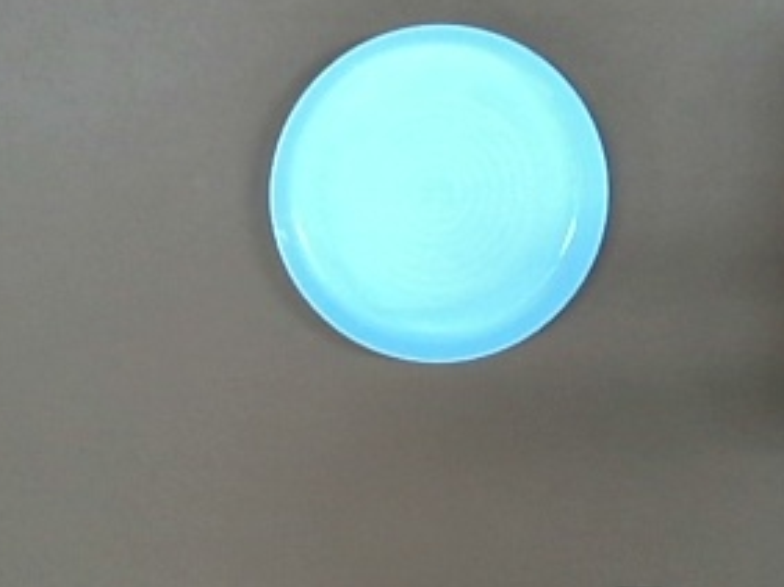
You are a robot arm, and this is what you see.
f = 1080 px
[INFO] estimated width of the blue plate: 187 mm
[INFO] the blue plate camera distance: 602 mm
